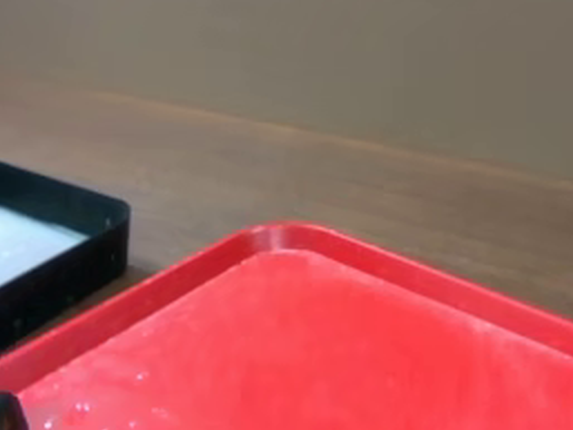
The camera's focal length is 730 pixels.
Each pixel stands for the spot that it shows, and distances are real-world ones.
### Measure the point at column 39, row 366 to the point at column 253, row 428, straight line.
4.9 inches

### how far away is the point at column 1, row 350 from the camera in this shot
16.8 inches

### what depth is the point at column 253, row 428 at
14.5 inches

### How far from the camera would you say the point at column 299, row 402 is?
15.0 inches

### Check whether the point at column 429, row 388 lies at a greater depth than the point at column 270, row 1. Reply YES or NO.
NO

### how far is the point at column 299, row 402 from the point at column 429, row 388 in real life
2.7 inches

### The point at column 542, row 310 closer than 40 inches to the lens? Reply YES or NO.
YES

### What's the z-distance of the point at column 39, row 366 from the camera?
16.1 inches

